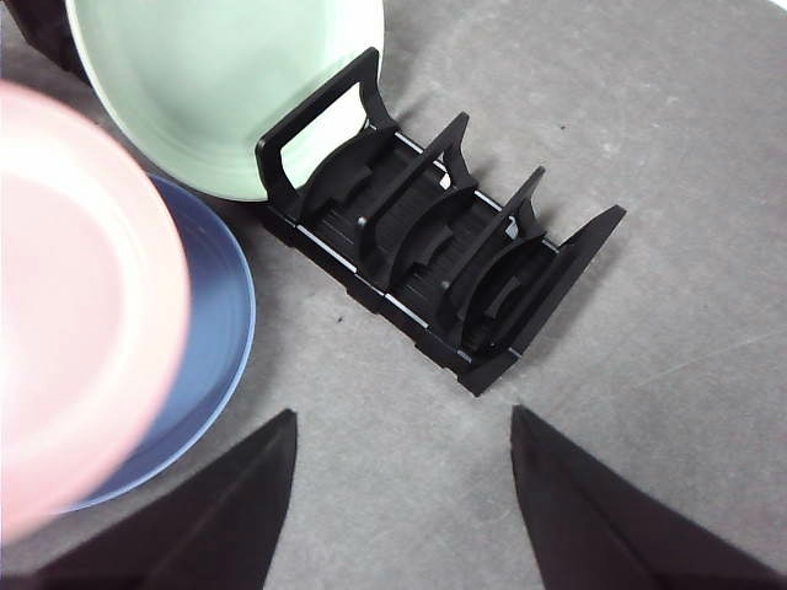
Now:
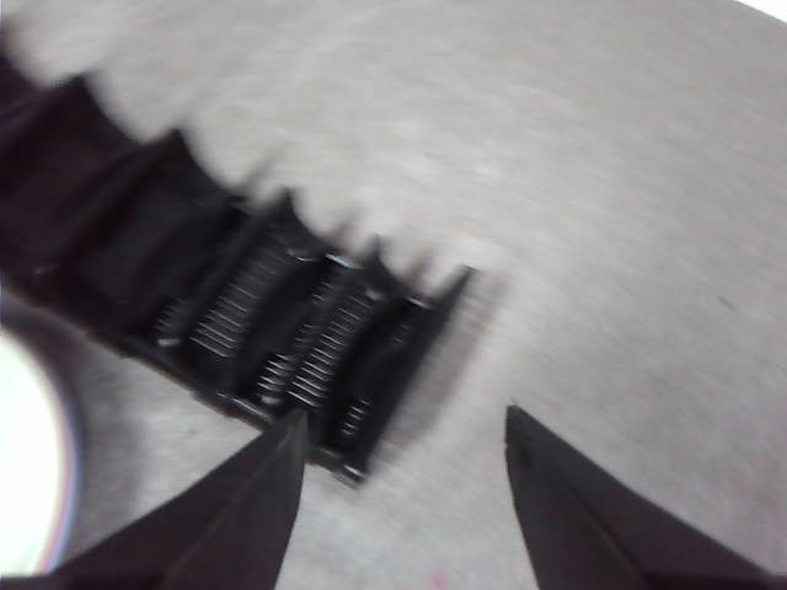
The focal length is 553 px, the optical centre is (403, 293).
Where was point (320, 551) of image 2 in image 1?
[443, 441]
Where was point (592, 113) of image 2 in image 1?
[707, 119]
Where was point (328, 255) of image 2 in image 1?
[476, 191]
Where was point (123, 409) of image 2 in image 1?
[282, 290]
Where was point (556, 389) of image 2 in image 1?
[660, 345]
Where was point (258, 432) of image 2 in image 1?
[400, 330]
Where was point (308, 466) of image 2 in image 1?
[437, 368]
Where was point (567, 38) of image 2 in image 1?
[689, 52]
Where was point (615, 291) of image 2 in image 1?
[718, 272]
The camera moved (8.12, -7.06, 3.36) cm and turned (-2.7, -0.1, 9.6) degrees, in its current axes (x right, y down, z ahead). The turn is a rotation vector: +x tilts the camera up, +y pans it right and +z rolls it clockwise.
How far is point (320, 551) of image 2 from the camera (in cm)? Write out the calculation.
Match in image 1: (443, 441)
Lens distortion: small
Corrected for the turn = (443, 441) rotated by (2.7, 0.1, -9.6) degrees = (465, 405)
Parallax in y = 405 - 551 = -146 px
Pixels from centre = 405 - 293 = 112 px
Depth = (focal length * move down - pixels from centre * move ahead) / parallax = (553 * (-7.06) - 112 * 3.36) / (-146) = (-3904.18 - 376.32) / (-146) = -4280.5 / (-146) = 29.3 cm
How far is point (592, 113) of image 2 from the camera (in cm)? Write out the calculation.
Match in image 1: (707, 119)
Lens distortion: small
Corrected for the turn = (707, 119) rotated by (2.7, 0.1, -9.6) degrees = (678, 40)
Parallax in x = 678 - 592 = 86 px
Pixels from centre = 678 - 403 = 275 px
Depth = (focal length * move right - pixels from centre * move ahead) / parallax = (553 * 8.12 - 275 * 3.36) / 86 = (4490.36 - 924) / 86 = 3566.36 / 86 = 41.5 cm
